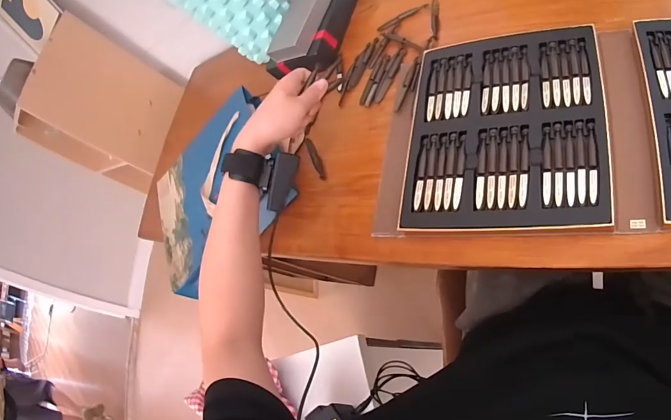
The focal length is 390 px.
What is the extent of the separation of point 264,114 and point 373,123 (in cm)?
16.0

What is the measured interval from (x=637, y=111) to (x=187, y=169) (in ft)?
2.33

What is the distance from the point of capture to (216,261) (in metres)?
0.41

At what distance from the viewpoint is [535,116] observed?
36.3 cm

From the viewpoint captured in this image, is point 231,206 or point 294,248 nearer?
point 231,206

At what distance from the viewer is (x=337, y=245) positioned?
1.657 feet

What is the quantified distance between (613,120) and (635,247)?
0.14 m

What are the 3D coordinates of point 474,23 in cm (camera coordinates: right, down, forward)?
(18.0, -25.8, 47.1)

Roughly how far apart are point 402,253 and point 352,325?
1.01 meters

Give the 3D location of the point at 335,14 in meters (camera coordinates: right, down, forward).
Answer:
(-0.014, -0.339, 0.632)

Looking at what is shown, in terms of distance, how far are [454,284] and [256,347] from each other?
0.34m

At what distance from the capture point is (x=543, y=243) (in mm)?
331

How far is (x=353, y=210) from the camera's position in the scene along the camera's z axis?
0.51 m

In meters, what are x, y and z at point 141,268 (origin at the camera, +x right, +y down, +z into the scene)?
(-1.310, 0.379, 2.370)

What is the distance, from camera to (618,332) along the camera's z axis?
318mm

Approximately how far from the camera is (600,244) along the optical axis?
0.29 m

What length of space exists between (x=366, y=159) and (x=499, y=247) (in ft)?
0.74

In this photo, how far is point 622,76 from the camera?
32.4 centimetres

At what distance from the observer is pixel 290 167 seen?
0.47 metres
